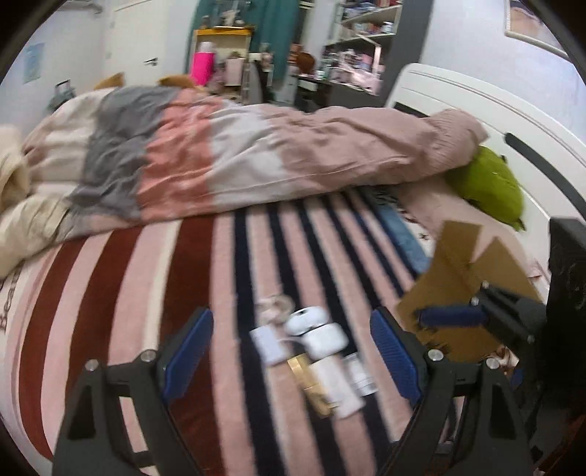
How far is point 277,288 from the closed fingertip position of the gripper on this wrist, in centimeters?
20.1

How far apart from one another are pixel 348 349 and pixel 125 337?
0.299 metres

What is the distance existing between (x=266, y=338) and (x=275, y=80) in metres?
2.756

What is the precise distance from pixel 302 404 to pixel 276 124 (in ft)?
1.758

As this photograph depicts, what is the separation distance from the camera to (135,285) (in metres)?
0.276

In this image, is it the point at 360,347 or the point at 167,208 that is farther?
the point at 167,208

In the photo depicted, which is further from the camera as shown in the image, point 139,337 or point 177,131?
point 177,131

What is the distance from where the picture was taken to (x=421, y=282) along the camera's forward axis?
0.909 feet

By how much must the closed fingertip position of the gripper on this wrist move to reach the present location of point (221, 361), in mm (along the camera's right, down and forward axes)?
(-84, 100, 102)

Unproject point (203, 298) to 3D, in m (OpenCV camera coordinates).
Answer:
(-0.124, 0.071, 0.291)

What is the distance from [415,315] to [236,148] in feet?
1.460

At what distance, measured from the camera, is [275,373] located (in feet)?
0.777

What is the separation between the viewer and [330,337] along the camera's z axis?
0.890 feet

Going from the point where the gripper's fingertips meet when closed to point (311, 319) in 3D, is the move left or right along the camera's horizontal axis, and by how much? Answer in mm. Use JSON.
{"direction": "right", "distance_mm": 26}

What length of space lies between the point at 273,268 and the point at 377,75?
1.581 meters

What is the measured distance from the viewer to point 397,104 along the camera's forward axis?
108.5cm

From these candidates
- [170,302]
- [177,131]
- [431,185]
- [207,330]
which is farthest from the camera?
[431,185]

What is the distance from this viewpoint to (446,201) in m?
0.514

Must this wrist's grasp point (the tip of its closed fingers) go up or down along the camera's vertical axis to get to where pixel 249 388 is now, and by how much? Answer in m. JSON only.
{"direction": "down", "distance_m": 0.125}

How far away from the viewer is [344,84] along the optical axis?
1.127 meters

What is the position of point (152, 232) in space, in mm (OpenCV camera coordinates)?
(-263, -29, 362)

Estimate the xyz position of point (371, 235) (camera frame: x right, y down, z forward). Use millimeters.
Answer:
(171, -27, 465)

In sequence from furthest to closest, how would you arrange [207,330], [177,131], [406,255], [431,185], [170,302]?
[431,185], [406,255], [177,131], [170,302], [207,330]

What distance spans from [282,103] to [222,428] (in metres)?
2.340

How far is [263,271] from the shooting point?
34.9cm

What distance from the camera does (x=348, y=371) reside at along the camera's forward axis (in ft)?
0.822

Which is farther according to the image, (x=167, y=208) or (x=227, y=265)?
(x=167, y=208)
